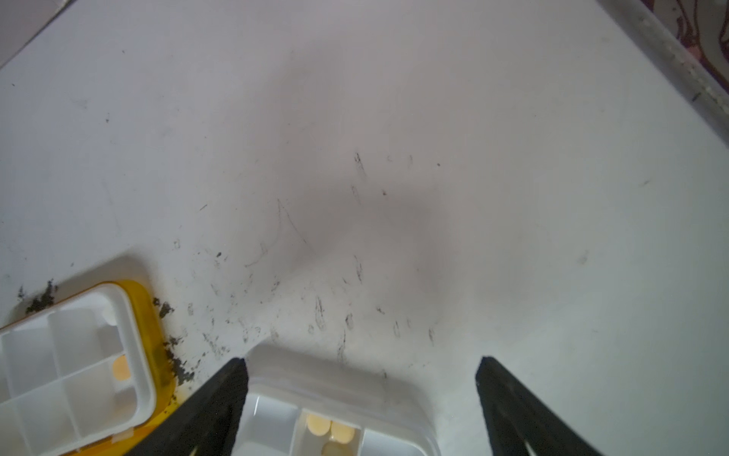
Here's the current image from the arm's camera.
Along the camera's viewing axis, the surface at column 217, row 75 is 146 mm out.
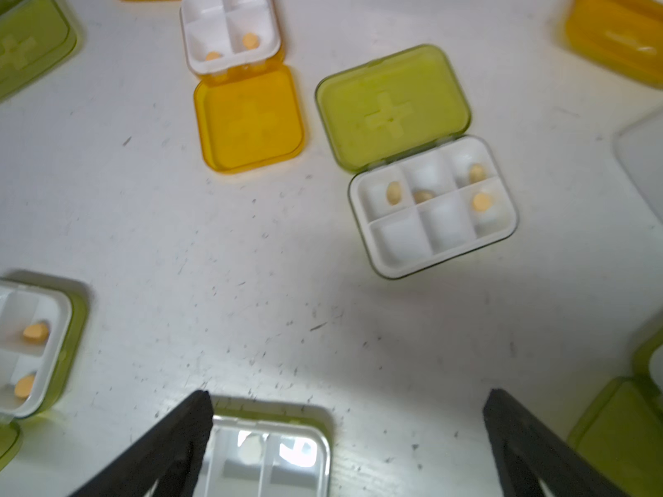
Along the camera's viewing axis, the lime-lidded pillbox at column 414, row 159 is 187 mm out.
